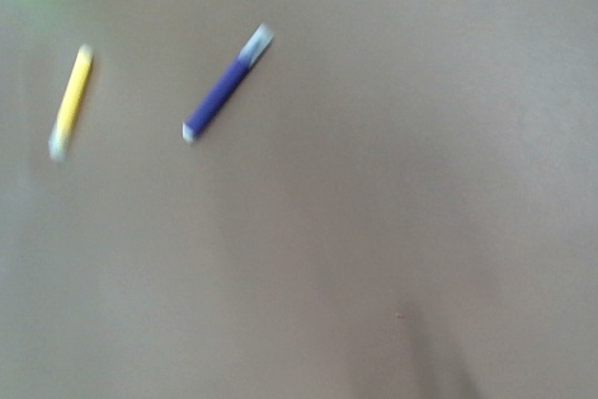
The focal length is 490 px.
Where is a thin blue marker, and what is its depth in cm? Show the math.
Pixel: (253, 50)
Edges: (184, 139), (269, 30)
Span in the image = √((269 - 184)² + (139 - 30)²) = 138 px
Real span ≈ 13.8 cm
Depth = focal length × real span / span in the image = 490 × 13.8 / 138 = 49.0 cm
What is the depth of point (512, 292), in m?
0.337
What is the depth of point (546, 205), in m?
0.337
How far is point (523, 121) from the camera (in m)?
0.354
